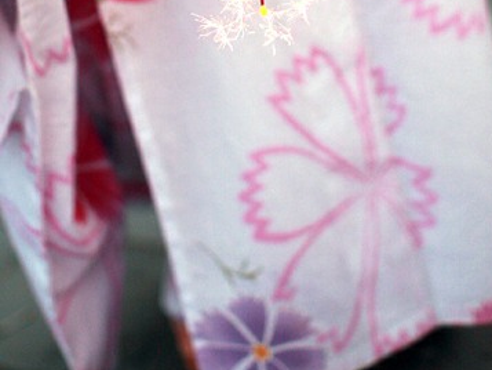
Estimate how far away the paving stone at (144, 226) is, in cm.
182.6
